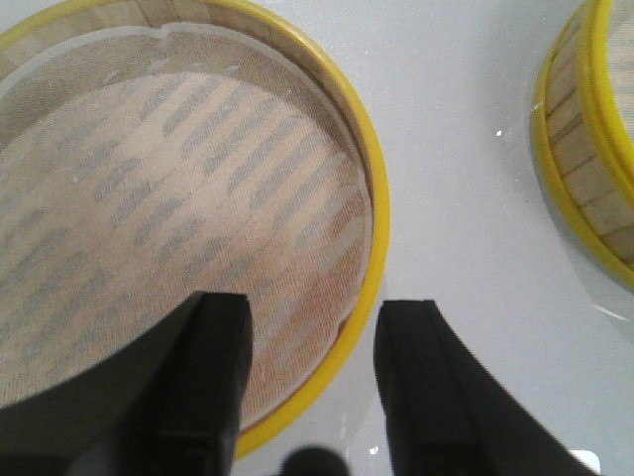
<question>Which sits further from the lens, the spot at pixel (x=481, y=118) or the spot at pixel (x=397, y=314)?</question>
<answer>spot at pixel (x=481, y=118)</answer>
<question>Depth reading at the spot at pixel (x=509, y=57) (centimetres)?</question>
<answer>29.8</answer>
<question>From this vantage point, how far off is the spot at pixel (x=213, y=63) (centimetres)?</question>
<answer>26.2</answer>
<question>What's the distance from my viewpoint to the spot at pixel (x=429, y=385) (centimetres)?</question>
<answer>8.3</answer>
<question>For this image, determine the depth of the spot at pixel (x=582, y=92). Answer in centimetres.</question>
<answer>23.5</answer>
<question>Under 15 cm from the camera, the spot at pixel (x=606, y=91)?</question>
<answer>No</answer>
<question>What is the direct line distance between the spot at pixel (x=606, y=91) and the spot at pixel (x=429, y=385) (centimetres)?</question>
<answer>19.9</answer>
